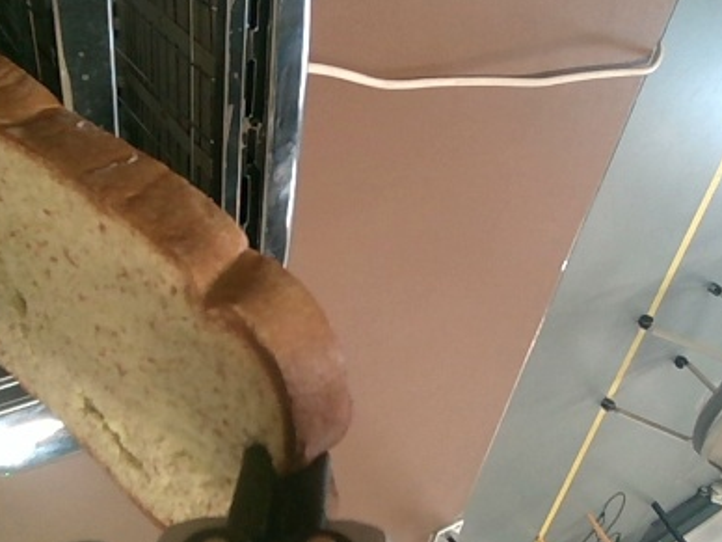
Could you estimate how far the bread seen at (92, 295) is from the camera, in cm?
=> 18 centimetres
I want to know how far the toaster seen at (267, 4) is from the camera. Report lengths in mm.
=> 228 millimetres
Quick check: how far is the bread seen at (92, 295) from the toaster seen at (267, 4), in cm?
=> 11 centimetres
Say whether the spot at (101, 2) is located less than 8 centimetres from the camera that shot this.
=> No
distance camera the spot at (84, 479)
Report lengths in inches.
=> 22 inches
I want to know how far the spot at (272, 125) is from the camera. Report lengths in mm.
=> 253 millimetres
